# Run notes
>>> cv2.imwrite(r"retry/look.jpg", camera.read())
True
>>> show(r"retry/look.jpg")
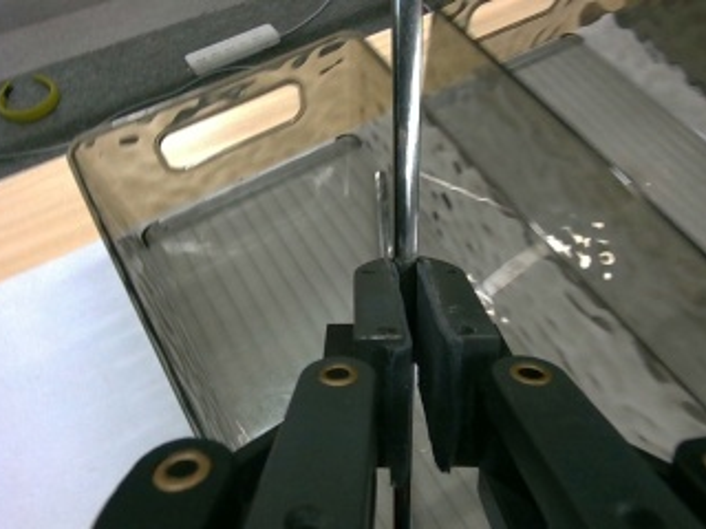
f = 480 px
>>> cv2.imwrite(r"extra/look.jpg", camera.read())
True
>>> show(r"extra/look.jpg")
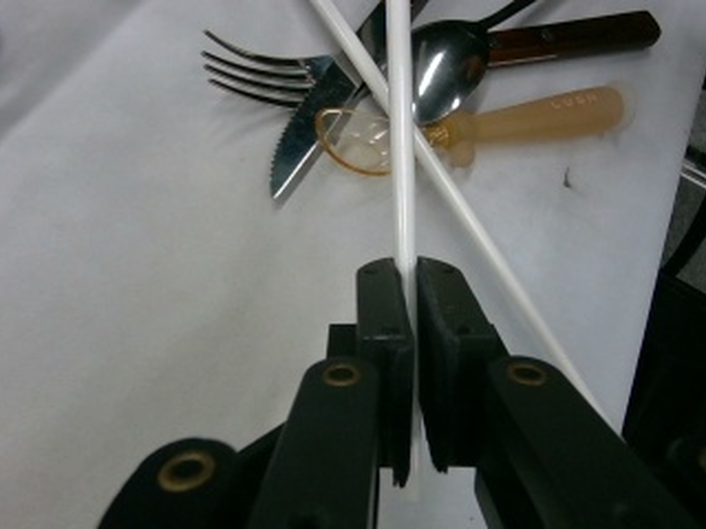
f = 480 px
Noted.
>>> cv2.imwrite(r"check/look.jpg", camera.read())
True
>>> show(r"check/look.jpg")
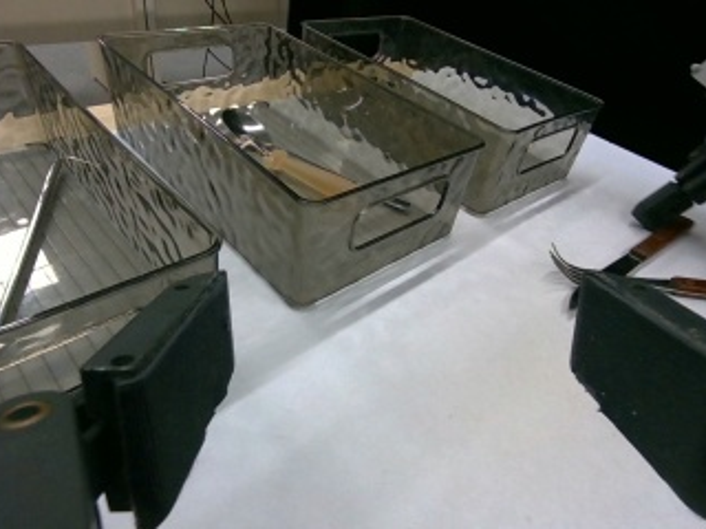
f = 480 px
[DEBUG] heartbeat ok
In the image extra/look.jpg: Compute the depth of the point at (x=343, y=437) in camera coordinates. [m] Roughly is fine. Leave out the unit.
0.06
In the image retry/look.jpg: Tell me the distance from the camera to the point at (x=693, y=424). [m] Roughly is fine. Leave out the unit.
0.22
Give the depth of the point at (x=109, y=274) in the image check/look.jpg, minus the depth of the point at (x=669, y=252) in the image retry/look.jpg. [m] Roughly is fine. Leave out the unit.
0.08
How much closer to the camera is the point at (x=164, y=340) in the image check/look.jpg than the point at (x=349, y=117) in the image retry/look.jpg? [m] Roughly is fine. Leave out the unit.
0.23
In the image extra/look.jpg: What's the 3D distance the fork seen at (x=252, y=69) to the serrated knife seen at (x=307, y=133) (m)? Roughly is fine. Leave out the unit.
0.04
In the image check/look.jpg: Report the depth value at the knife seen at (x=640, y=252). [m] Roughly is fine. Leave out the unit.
0.37
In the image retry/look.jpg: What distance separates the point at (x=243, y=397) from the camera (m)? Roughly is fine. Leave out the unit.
0.24
